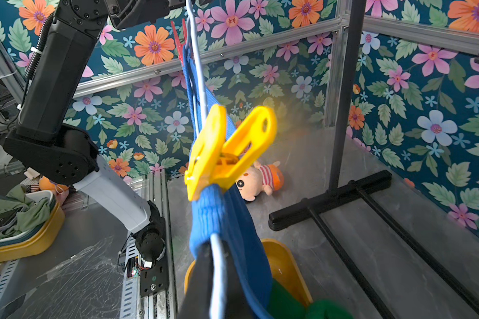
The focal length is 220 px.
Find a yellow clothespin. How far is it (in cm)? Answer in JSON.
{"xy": [216, 162], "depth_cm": 10.2}
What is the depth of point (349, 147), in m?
0.806
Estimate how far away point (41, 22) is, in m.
0.585
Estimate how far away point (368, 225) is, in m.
0.577
